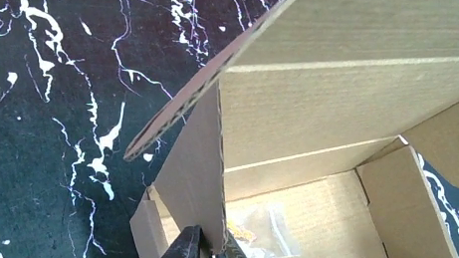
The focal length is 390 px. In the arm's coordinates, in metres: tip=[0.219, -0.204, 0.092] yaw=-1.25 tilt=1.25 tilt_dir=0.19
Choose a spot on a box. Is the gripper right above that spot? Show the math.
Box: pixel (376, 54)
Spot straight below the gripper: (206, 238)
Offset right in the image ≈ 0.033 m
Offset up in the image ≈ 0.050 m
Image right, in the arm's axes = (cos(yaw), sin(yaw)) = (cos(-1.25), sin(-1.25)) = (0.315, -0.949)
Image up, in the arm's axes = (-sin(yaw), cos(yaw)) = (0.949, 0.315)
Move = offset right × image right + offset up × image up = 0.033 × (0.315, -0.949) + 0.050 × (0.949, 0.315) = (0.058, -0.016) m
New position = tip + move = (0.219, -0.204) + (0.058, -0.016) = (0.277, -0.220) m
Length of the move = √(0.058² + (-0.016)²) = 0.060 m
Lined up (within 0.02 m)? 0.060 ≥ 0.02, so no
